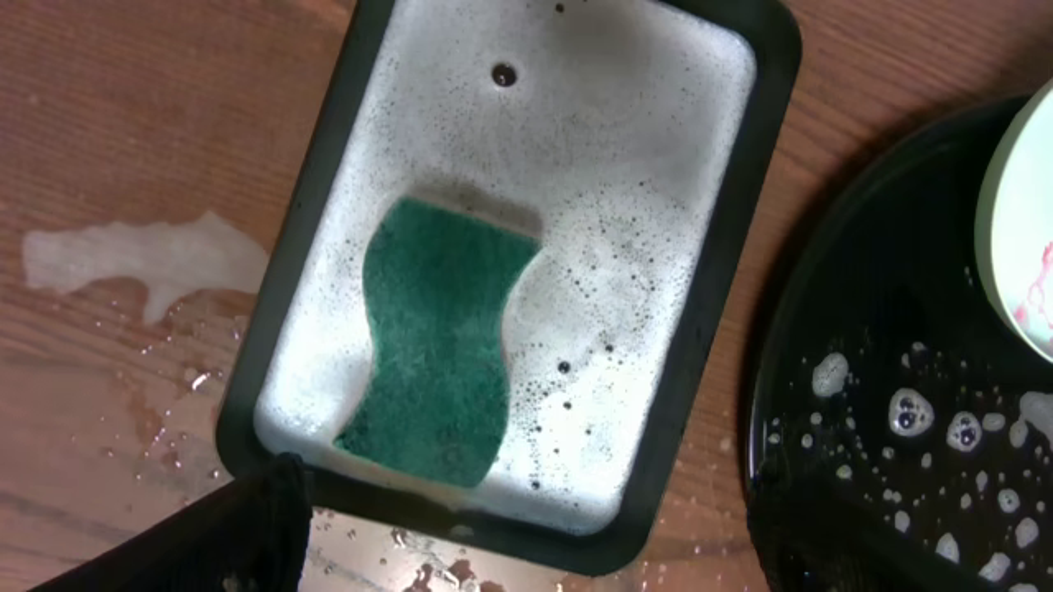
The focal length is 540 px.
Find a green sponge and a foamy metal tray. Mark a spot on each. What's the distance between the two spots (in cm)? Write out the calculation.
Green sponge: pixel (438, 336), depth ≈ 24.5 cm
Foamy metal tray: pixel (660, 148), depth ≈ 25.7 cm
Gap in the image plane ≈ 13.8 cm
Depth gap = 25.7 − 24.5 = 1.2 cm
Straight-line distance = √(gap in the image plane² + depth gap²) = √(13.8² + 1.2²) = 13.9 cm
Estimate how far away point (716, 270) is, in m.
0.259
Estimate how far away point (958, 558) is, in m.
0.294
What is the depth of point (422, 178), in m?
0.244
